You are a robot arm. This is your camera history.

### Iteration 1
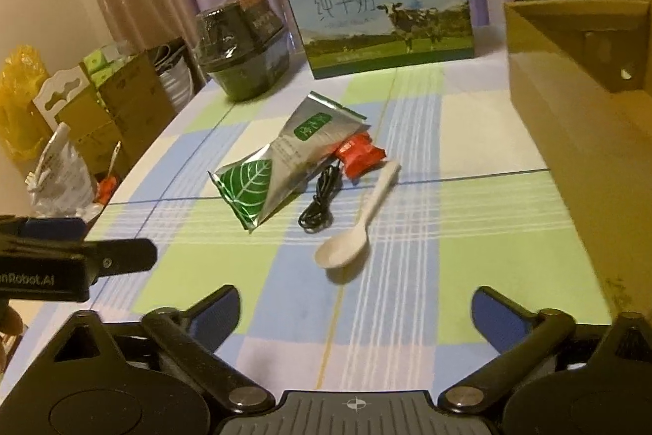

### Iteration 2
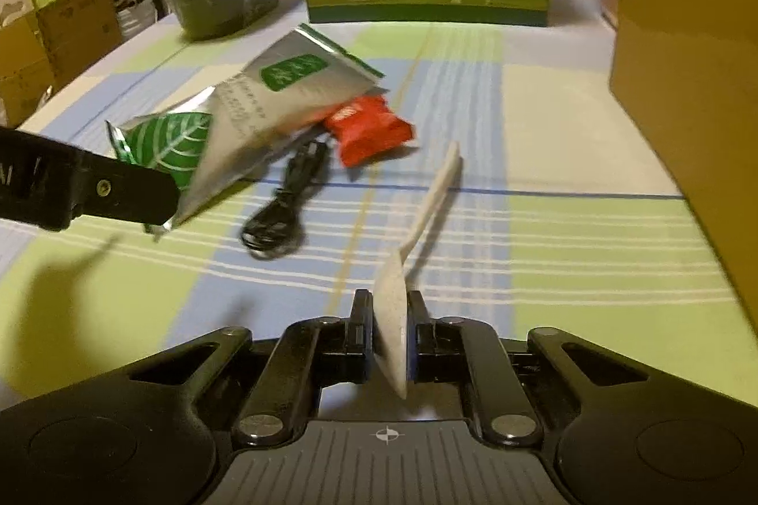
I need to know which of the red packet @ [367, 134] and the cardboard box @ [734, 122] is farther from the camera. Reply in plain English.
I think the red packet.

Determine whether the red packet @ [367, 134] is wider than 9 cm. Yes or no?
no

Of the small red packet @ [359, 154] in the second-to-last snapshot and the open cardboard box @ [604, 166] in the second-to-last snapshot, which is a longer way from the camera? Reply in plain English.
The small red packet, I'd say.

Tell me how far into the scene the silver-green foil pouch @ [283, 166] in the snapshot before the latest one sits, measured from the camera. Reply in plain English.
The silver-green foil pouch @ [283, 166] in the snapshot before the latest one sits about 38.4 cm away.

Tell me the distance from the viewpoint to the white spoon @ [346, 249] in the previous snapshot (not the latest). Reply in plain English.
Its depth is about 31.1 cm.

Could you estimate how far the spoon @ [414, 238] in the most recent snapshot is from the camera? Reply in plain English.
20.0 cm from the camera.

